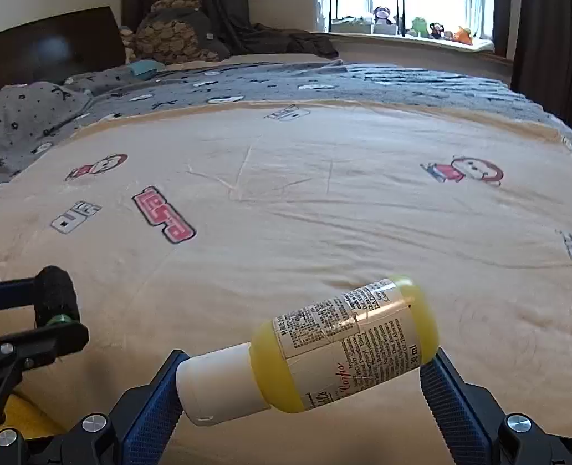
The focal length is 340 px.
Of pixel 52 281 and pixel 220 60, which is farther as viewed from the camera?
pixel 220 60

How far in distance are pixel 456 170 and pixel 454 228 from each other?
0.493ft

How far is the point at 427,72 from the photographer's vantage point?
1.158 meters

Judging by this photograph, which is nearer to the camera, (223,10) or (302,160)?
(302,160)

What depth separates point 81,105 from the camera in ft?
3.240

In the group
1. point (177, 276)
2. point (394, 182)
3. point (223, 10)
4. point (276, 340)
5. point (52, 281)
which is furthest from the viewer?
point (223, 10)

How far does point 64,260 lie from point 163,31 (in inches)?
67.95

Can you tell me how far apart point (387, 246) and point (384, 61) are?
163.2 cm

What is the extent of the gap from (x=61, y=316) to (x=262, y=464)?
0.148 metres

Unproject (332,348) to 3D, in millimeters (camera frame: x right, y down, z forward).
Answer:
(13, 32, 91)

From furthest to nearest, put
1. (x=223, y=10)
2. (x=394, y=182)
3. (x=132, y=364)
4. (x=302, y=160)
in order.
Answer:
1. (x=223, y=10)
2. (x=302, y=160)
3. (x=394, y=182)
4. (x=132, y=364)

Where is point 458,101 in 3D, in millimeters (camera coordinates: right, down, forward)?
(395, -316, 688)

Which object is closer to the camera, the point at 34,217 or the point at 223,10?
the point at 34,217

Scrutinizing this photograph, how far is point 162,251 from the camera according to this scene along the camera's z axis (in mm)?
303

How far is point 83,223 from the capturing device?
0.362 metres

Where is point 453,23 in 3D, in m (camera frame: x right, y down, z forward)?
(1.144, -1.517, 1.876)

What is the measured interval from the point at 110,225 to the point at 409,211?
32.4 centimetres

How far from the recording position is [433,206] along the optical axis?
33.2cm

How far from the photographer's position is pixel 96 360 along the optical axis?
0.213 metres

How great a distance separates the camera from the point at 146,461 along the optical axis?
0.224 ft

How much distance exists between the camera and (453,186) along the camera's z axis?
0.370 metres

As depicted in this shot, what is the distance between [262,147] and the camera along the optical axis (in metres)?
0.495

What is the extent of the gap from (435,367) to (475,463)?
3.8 centimetres
